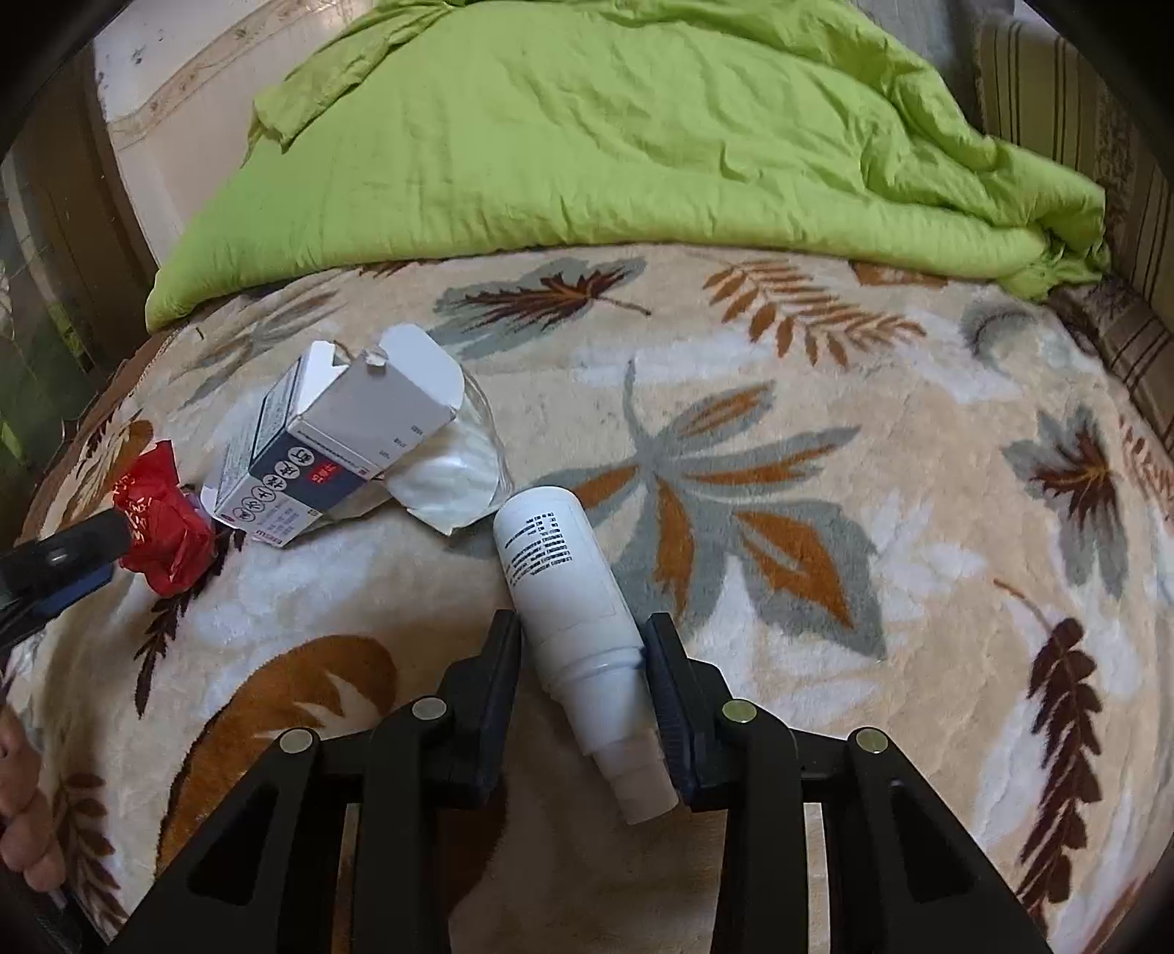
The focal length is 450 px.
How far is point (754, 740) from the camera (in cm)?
6.6
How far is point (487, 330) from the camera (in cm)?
25.5
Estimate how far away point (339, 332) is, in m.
0.26
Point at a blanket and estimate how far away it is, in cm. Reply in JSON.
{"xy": [878, 488], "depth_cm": 15.6}
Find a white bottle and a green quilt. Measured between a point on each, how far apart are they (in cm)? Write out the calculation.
White bottle: pixel (569, 601), depth ≈ 11.5 cm
Green quilt: pixel (442, 130), depth ≈ 29.6 cm
Gap across the image ≈ 39.6 cm
Depth gap = 29.6 − 11.5 = 18.1 cm
Total distance = √(gap across the image² + depth gap²) = √(39.6² + 18.1²) = 43.5 cm
